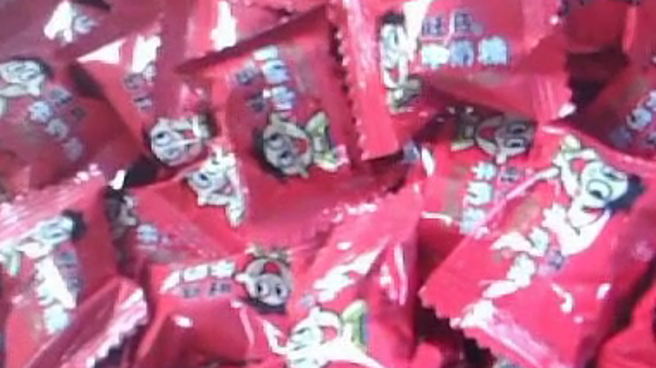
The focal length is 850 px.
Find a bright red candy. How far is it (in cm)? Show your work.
Position in the image: (574, 238)
Edges: (493, 351), (615, 153)
Apparent size = √((615 − 493)² + (351 − 153)²) = 233 px
Actual size ≈ 3.5 cm
Depth = focal length × actual size ÷ apparent size = 850 × 3.5 ÷ 233 = 12.8 cm
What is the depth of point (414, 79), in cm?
14.0
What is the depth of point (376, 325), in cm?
13.0
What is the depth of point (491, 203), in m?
0.138
